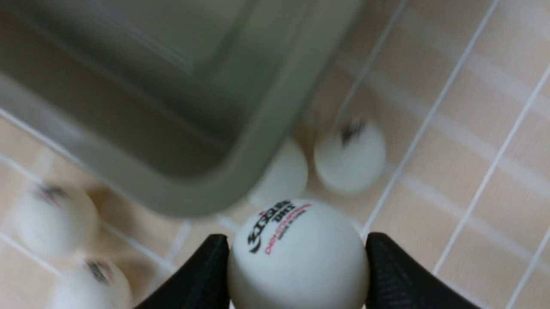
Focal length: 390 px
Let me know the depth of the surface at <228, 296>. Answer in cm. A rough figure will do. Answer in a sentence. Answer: The depth at the surface at <228, 296> is 11 centimeters.
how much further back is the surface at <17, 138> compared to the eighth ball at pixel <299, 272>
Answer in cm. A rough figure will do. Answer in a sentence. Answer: The difference in camera distance, the surface at <17, 138> minus the eighth ball at pixel <299, 272>, is 14 centimeters.
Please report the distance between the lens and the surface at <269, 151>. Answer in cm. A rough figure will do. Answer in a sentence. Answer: The image puts the surface at <269, 151> at a depth of 14 centimeters.
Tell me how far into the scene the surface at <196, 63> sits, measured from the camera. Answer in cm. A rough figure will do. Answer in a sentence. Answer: The distance from the camera to the surface at <196, 63> is 23 centimeters.
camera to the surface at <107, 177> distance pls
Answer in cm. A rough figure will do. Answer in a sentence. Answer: The surface at <107, 177> sits 15 centimeters from the camera.
